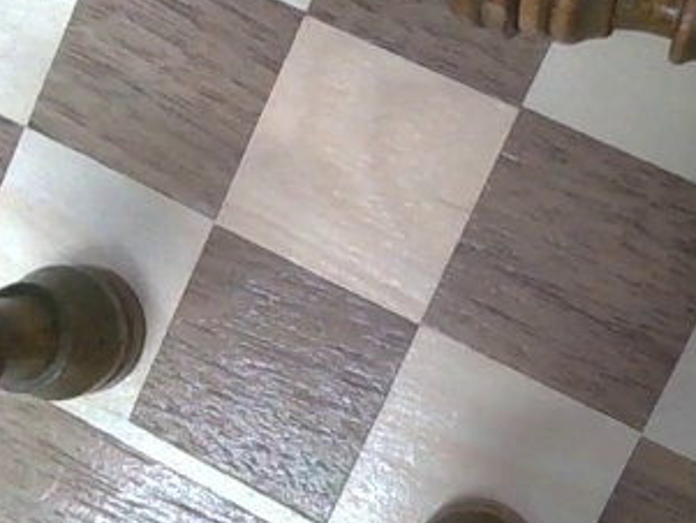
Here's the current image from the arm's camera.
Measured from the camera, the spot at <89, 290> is 12cm away.
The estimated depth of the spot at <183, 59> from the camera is 12cm.
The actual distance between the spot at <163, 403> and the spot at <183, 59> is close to 5cm.
